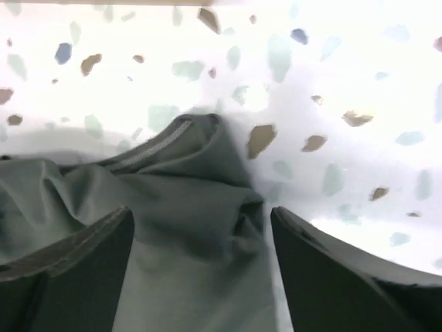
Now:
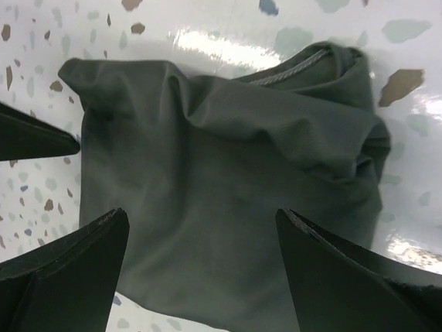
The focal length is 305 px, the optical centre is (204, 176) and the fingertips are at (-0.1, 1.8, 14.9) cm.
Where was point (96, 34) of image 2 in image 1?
out of view
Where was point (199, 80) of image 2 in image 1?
[78, 174]
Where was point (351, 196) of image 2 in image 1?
[243, 246]
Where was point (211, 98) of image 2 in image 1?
[94, 195]
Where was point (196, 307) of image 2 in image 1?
out of view
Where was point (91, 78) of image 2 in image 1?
out of view
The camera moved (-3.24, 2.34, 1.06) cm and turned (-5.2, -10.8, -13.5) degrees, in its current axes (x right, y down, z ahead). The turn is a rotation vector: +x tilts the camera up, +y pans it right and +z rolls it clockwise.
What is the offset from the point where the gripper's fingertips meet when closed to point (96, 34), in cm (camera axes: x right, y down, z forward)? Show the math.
In image 1: out of view, so can't triangulate
Depth by eye ≈ 25.7 cm
Right of the camera = (x − centre x) × depth ÷ focal length = (96 − 204) × 25.7 ÷ 305 = -9.1 cm
Down from the camera = (y − centre y) × depth ÷ focal length = (34 − 176) × 25.7 ÷ 305 = -12.0 cm
From the fingertips = (right, down, depth) − fingertips = (-9.1, -12.0, 25.7) − (-0.1, 1.8, 14.9) = (-9.0, -13.8, 10.8) cm
Is that point where the fingertips would close? no
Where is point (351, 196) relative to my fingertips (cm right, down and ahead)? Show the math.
In image 1: (243, 246)
Lens distortion: small
Corrected for the turn = (243, 246) rotated by (5.2, 10.8, 13.5) degrees = (287, 234)
Disparity in x = 287 − 351 = -64 px
Pixels from centre = 287 − 204 = 83 px
Depth = (focal length × move right − pixels from centre × move ahead) ÷ disparity = (305 × (-3.24) − 83 × 1.06) ÷ (-64) = (-988.2 − 87.98) ÷ (-64) = -1076.18 ÷ (-64) = 16.8 cm
Right of the camera ≈ 8.3 cm
Down from the camera ≈ 1.1 cm
From the fingertips = (right, down, depth) − fingertips = (8.3, 1.1, 16.8) − (-0.1, 1.8, 14.9) = (8.4, -0.7, 1.9) cm
Is that point where the fingertips would close? no
